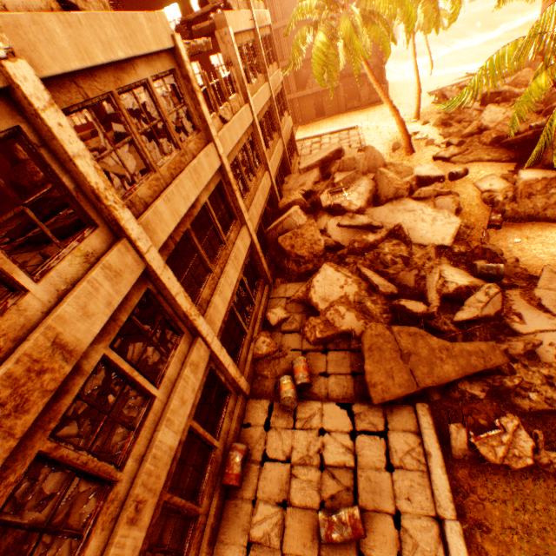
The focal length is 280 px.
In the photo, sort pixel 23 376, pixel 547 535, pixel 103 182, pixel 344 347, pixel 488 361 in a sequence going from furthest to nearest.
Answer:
1. pixel 344 347
2. pixel 488 361
3. pixel 547 535
4. pixel 103 182
5. pixel 23 376

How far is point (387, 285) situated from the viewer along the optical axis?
33.0 feet

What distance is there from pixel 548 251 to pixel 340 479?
453 inches

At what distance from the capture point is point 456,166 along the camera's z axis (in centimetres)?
1611

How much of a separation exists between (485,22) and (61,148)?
84246 millimetres

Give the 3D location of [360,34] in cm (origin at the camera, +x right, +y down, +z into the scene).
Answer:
(414, -1229, 1402)

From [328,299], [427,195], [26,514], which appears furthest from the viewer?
[427,195]

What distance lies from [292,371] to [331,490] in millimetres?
3421

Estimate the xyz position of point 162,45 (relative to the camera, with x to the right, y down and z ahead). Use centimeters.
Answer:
(-271, -543, 650)

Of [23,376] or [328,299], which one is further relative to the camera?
[328,299]

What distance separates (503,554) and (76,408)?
9293 millimetres

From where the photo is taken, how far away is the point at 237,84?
448 inches

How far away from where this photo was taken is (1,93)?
11.3ft

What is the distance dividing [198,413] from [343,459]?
4.50 metres

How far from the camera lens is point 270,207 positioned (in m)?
15.0

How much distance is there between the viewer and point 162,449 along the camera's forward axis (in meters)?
5.33

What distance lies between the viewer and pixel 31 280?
358 cm

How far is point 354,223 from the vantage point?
12555mm

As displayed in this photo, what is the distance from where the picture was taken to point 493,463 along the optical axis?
635 cm

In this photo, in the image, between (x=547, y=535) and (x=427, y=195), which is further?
(x=427, y=195)

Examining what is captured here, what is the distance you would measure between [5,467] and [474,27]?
85.1 m

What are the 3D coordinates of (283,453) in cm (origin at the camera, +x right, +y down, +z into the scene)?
(15, 482, 762)
